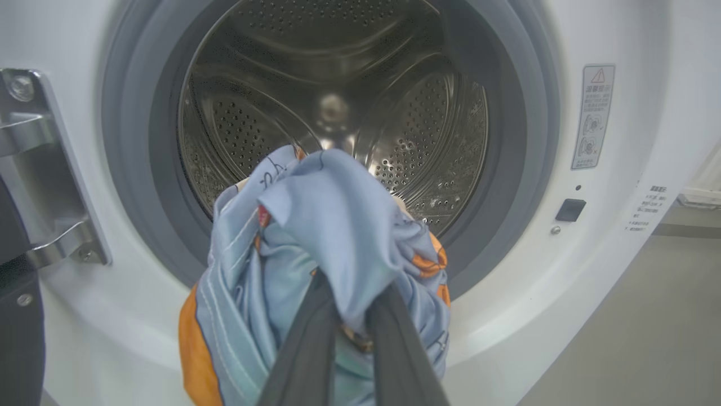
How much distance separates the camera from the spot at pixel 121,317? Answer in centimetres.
approx. 22.4cm

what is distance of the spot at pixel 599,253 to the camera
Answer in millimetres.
approx. 250mm

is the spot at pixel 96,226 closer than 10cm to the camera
no

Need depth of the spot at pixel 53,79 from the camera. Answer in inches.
approx. 5.3in

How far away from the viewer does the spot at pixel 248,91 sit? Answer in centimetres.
approx. 40.1cm

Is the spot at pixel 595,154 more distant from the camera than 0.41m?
no

